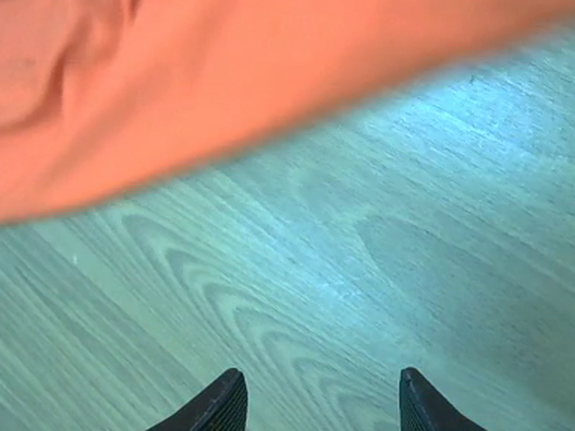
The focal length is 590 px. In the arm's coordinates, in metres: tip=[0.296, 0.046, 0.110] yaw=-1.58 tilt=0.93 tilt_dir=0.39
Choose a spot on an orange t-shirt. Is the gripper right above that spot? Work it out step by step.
Orange t-shirt: at (41, 77)
Spot straight below the gripper: (440, 345)
Gap right in the image: about -0.231 m
Gap up in the image: about 0.144 m
Image right, in the arm's axes = (cos(yaw), sin(yaw)) = (cos(-1.58), sin(-1.58)) = (-0.009, -1.000)
Image up, in the arm's axes = (-sin(yaw), cos(yaw)) = (1.000, -0.009)
Move = gap right * image right + gap up * image up = -0.231 * (-0.009, -1.000) + 0.144 * (1.000, -0.009) = (0.146, 0.230) m
New position = tip + move = (0.296, 0.046) + (0.146, 0.230) = (0.442, 0.276) m
Distance to move = sqrt(0.146^2 + 0.230^2) = 0.272 m
Lined up (within 0.02 m)? 0.272 >= 0.02, so no
